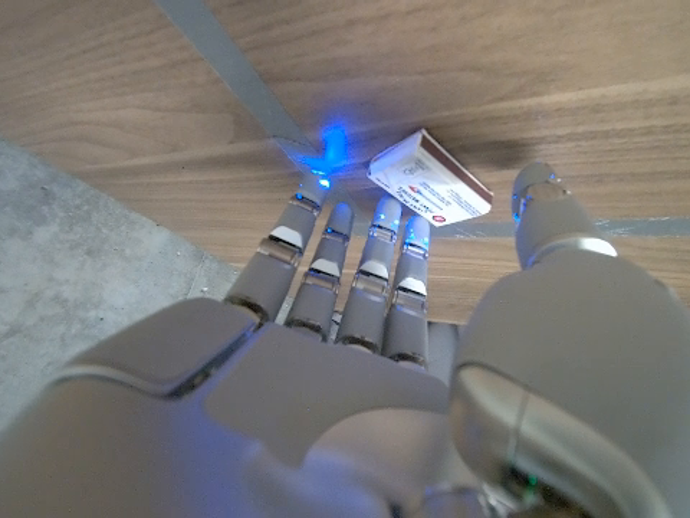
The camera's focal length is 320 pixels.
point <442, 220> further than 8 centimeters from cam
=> Yes
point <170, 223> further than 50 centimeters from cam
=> No
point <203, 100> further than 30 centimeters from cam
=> No
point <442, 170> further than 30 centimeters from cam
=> No
